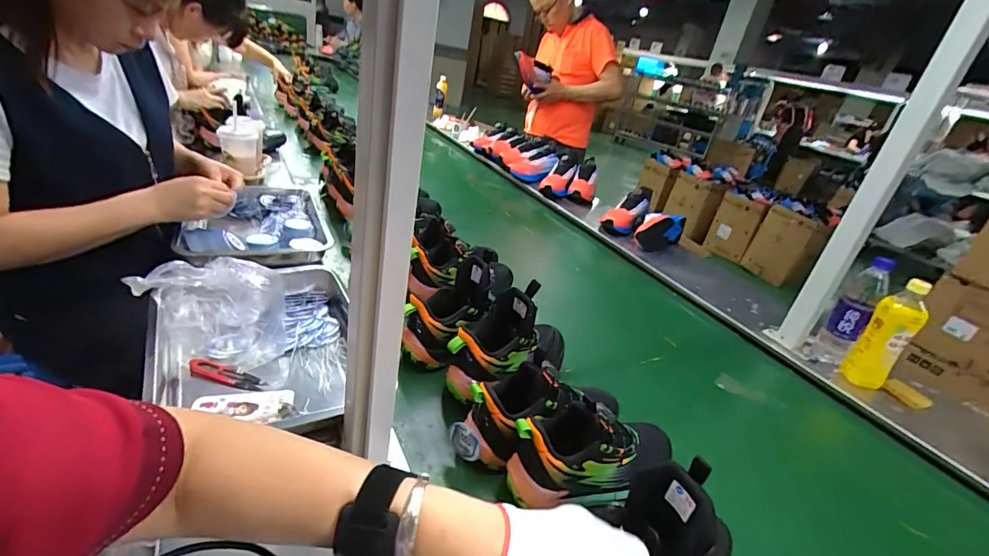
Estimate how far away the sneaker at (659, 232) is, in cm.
134.3
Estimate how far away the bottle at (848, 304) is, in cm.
91.0
